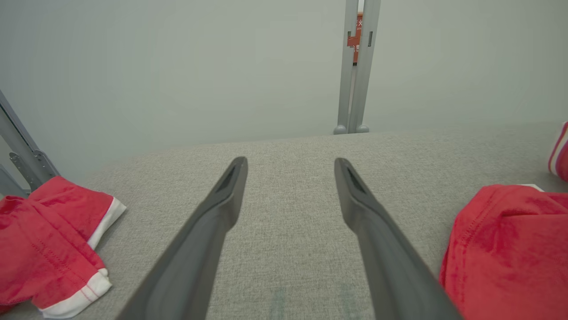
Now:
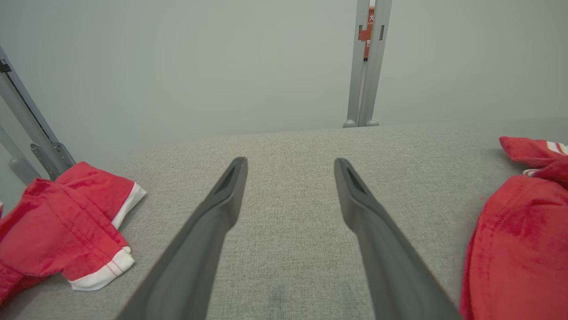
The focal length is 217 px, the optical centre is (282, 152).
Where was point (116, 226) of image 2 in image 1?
[92, 246]
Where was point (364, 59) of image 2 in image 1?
[354, 64]
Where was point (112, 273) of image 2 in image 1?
[87, 298]
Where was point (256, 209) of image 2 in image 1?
[242, 224]
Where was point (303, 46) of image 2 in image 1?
[292, 51]
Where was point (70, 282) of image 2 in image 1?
[40, 310]
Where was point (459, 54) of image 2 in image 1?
[446, 59]
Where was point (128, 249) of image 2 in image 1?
[104, 271]
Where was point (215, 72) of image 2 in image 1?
[203, 78]
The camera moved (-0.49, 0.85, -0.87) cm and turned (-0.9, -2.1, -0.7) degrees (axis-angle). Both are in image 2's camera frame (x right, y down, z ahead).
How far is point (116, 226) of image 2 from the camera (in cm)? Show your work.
Same point in image 1: (92, 246)
Lens distortion: too large to triangulate
Depth by eye: about 20.8 cm
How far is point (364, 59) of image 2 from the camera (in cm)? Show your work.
Same point in image 1: (354, 64)
Lens distortion: small
Corrected for the turn = (354, 64) rotated by (0.9, 2.1, 0.7) degrees = (365, 60)
Disparity in x = 365 - 364 = 1 px, too small to triangulate
Depth by eye: about 58.4 cm
